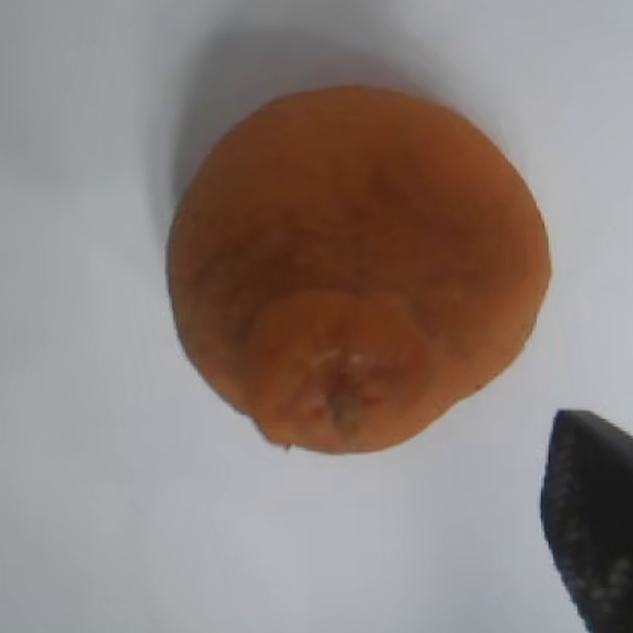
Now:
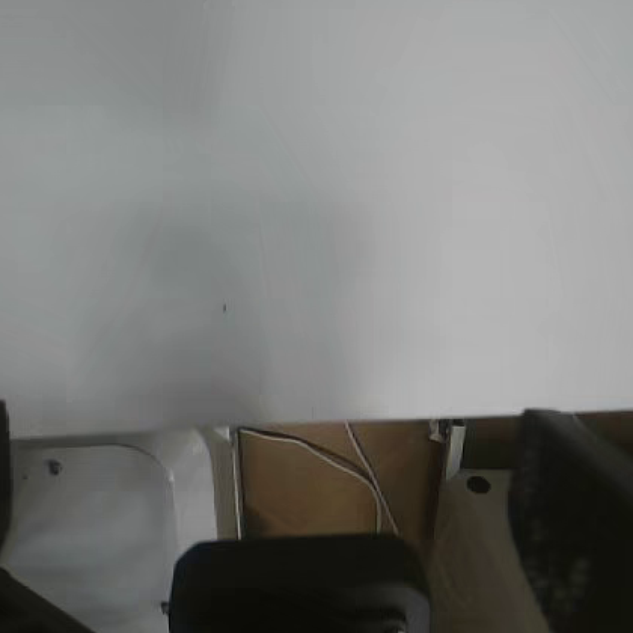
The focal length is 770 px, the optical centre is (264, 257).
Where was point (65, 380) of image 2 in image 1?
out of view
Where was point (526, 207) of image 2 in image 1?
out of view
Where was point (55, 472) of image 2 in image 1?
out of view
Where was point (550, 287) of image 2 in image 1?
out of view
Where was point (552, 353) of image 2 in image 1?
out of view
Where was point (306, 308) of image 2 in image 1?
out of view
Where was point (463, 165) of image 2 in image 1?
out of view
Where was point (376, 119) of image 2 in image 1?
out of view
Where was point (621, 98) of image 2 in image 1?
out of view
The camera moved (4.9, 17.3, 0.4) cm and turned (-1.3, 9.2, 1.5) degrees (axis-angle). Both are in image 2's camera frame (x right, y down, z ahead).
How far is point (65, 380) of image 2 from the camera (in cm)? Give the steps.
Same point in image 1: out of view, so can't triangulate
Estimated depth ~ 28.2 cm
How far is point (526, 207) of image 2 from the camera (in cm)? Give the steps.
Same point in image 1: out of view, so can't triangulate
Estimated depth ~ 26.7 cm
